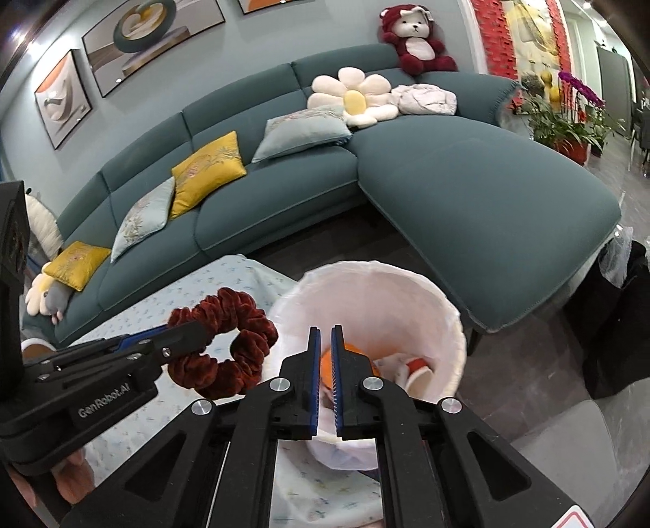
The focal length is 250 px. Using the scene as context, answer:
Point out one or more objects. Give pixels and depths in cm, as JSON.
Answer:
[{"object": "scrunchie", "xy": [252, 320], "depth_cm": 17.4}, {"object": "red-and-white paper cup", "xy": [418, 365], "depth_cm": 36.4}]

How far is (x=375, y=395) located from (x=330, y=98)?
1.422 m

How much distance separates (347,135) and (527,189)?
0.695 m

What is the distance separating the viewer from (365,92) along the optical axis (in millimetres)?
1135

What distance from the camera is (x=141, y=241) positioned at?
0.956m

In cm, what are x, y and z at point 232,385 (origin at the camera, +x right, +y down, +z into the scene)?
(-6.1, 7.3, 14.4)

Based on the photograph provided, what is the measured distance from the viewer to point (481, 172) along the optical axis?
21.05 inches

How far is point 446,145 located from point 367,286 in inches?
24.91

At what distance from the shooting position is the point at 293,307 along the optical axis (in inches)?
13.72

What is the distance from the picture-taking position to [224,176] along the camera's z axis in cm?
97.8

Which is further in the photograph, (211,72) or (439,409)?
(211,72)

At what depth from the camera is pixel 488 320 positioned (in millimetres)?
389

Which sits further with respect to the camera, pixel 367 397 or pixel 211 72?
pixel 211 72

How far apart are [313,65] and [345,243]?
3.593 feet

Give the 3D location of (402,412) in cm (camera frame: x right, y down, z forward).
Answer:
(2.3, 4.1, 6.4)

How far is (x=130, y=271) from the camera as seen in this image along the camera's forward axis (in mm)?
878

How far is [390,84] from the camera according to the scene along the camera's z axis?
44.56 inches

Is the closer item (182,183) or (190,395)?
(190,395)
